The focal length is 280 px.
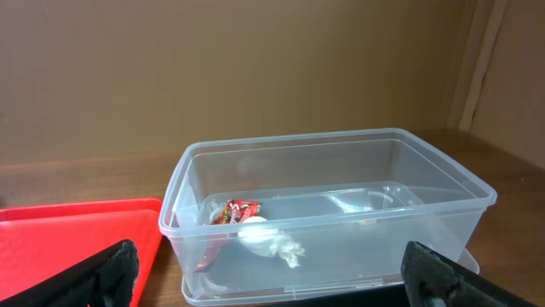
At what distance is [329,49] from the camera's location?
558mm

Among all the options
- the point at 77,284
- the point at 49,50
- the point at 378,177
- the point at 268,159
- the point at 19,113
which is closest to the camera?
the point at 77,284

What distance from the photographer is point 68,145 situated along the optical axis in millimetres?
580

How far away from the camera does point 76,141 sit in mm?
579

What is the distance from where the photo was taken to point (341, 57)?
1.862 feet

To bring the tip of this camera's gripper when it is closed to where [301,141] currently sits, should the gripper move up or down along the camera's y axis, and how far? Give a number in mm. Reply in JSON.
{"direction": "up", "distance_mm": 51}

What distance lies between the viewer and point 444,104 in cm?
64.3

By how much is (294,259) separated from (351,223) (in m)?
0.065

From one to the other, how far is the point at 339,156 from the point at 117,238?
0.326 meters

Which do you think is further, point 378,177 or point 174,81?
point 174,81

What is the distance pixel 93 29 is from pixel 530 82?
811 mm

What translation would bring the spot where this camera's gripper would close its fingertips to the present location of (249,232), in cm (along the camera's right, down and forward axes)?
(-1.7, 3.1, 13.4)

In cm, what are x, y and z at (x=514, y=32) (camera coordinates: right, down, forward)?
(47.8, -23.3, 53.5)

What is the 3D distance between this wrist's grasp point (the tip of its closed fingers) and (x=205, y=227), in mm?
149

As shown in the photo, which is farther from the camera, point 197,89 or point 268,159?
point 197,89

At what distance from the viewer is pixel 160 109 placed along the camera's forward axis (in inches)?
22.46

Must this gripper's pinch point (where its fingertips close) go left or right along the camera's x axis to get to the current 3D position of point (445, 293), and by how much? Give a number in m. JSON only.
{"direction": "right", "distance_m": 0.047}

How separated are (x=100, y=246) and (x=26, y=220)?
15.6cm

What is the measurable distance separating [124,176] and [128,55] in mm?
229

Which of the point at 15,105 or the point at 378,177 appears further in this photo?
the point at 15,105

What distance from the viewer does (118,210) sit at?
1.365ft

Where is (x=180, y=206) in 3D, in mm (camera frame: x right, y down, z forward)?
(-94, 57, 291)

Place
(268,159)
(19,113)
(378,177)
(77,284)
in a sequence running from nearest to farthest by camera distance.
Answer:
1. (77,284)
2. (268,159)
3. (378,177)
4. (19,113)

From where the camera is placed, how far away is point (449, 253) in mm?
281

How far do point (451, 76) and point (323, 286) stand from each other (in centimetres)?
57.8

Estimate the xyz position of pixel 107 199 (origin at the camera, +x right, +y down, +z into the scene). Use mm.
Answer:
(-266, 78, 450)

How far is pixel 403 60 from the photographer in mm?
585
